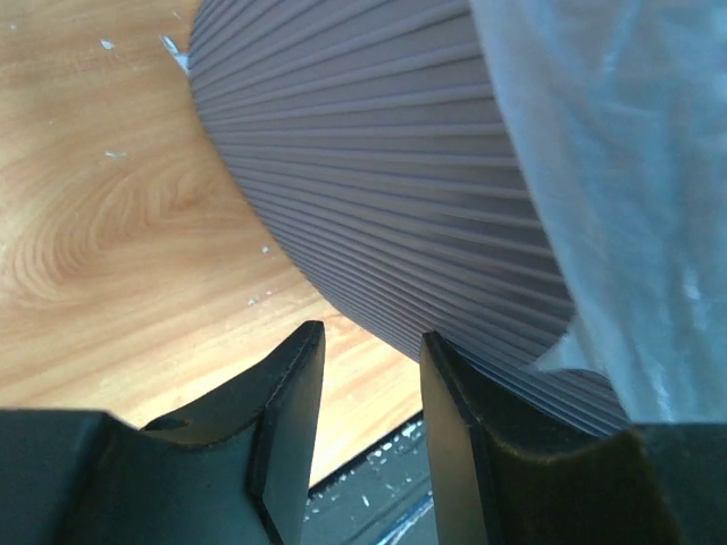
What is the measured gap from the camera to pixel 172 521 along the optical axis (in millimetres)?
48

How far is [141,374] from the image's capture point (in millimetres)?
213

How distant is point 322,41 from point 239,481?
91 mm

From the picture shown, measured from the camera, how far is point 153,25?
0.192m

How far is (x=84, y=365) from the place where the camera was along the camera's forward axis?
200 mm

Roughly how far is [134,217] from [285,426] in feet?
0.483

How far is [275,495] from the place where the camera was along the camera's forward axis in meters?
0.079

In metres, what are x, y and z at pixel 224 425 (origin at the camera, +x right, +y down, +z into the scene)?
(-0.021, 0.023, 0.074)

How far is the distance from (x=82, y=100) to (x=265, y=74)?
8.9 cm

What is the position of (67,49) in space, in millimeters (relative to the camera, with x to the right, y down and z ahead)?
(-107, -80, 178)

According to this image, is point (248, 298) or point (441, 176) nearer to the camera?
point (441, 176)

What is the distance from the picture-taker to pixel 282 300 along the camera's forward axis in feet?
0.806

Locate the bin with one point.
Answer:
(383, 172)

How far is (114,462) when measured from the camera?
0.037 meters

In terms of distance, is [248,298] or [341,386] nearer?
[248,298]

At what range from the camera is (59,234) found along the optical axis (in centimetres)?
18.7

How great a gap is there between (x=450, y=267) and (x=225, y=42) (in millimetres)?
107

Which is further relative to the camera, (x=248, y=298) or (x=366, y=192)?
(x=248, y=298)
